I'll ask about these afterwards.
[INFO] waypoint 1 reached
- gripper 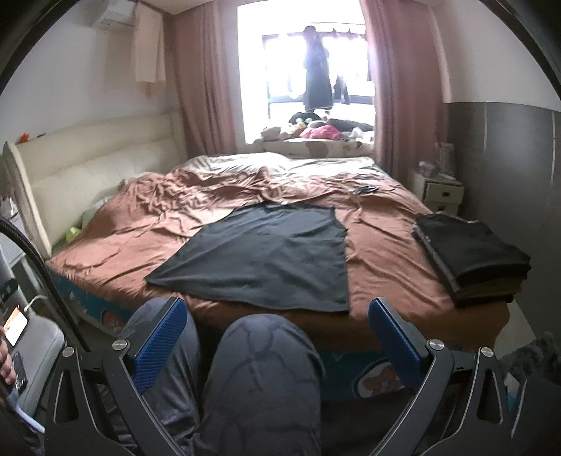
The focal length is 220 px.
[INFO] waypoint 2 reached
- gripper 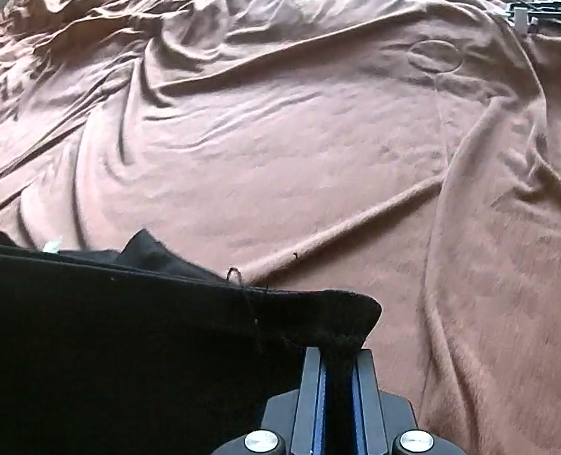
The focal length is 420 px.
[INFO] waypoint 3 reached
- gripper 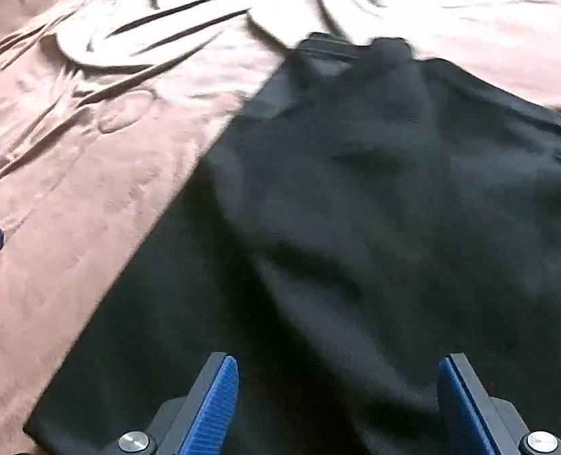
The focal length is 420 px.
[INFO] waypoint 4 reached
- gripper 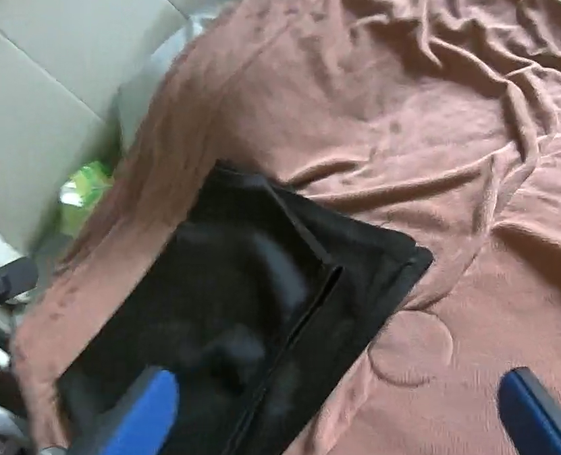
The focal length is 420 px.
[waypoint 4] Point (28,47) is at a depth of 524 millimetres.
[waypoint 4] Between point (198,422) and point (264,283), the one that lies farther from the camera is point (264,283).
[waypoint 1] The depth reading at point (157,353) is 63 millimetres.
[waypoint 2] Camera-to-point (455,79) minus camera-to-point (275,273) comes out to 91 millimetres.
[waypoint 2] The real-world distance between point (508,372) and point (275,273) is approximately 128 millimetres.
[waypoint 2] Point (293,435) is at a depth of 78 millimetres.
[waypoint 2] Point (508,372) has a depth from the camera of 154 millimetres.
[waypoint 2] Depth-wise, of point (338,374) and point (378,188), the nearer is point (338,374).
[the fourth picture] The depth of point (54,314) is 456 millimetres.
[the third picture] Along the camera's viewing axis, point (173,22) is 376 millimetres out.
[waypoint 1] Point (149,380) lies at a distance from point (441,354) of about 102 millimetres.
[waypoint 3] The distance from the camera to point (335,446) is 150 millimetres.
